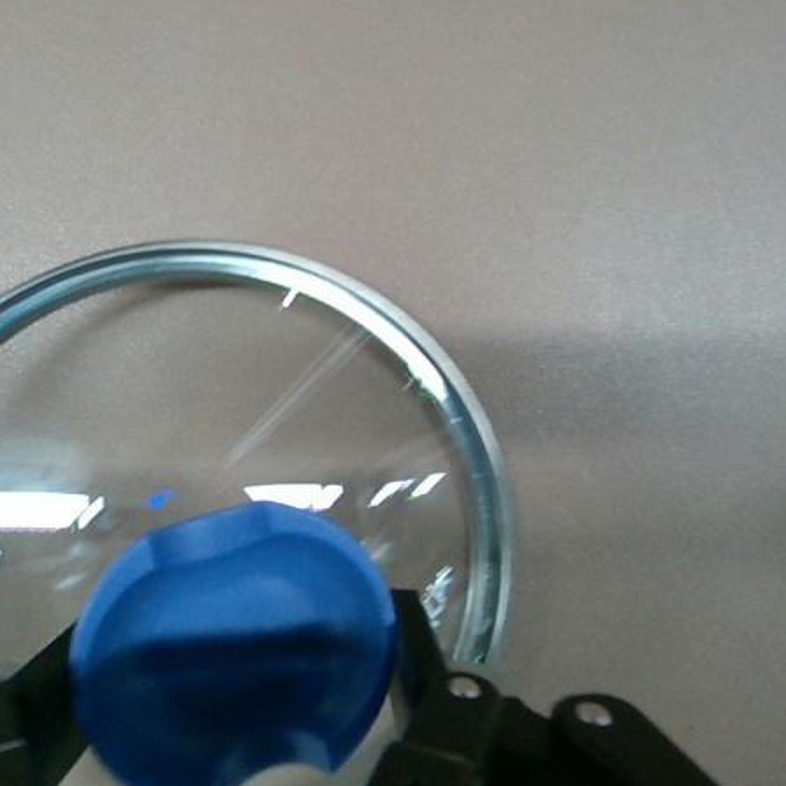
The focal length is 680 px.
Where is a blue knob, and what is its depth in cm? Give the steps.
Pixel: (234, 640)
Edge pixels: (75, 700), (390, 607)
Size in pixels = √((390 - 75)² + (700 - 607)²) = 328 px
Actual size ≈ 5.9 cm
Distance from the camera = focal length · actual size / size in pixels = 680 · 5.9 / 328 = 12.2 cm
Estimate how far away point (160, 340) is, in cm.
18.8
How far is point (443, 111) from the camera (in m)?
0.191
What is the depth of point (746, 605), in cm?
19.9
